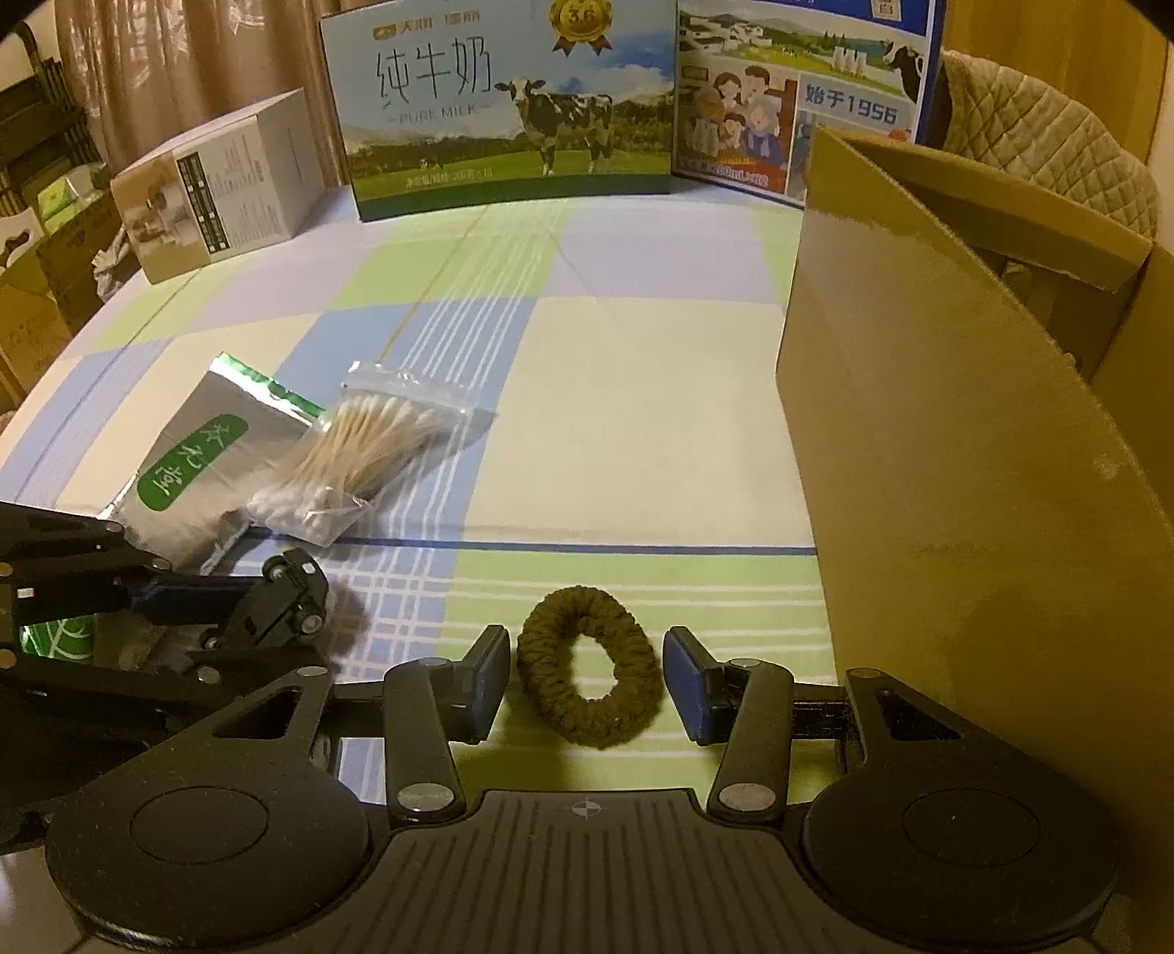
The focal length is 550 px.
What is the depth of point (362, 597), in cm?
18.9
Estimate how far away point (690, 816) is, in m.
0.055
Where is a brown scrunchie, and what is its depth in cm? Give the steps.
Position in the image: (572, 610)
Edges: (543, 600), (634, 735)
Size in the image = √((634 − 543)² + (735 − 600)²) = 163 px
Real size ≈ 5.1 cm
Distance from the camera = focal length × real size ÷ size in the image = 550 × 5.1 ÷ 163 = 17.2 cm
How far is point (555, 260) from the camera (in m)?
0.337
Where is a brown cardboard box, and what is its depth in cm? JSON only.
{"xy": [996, 538], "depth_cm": 7.7}
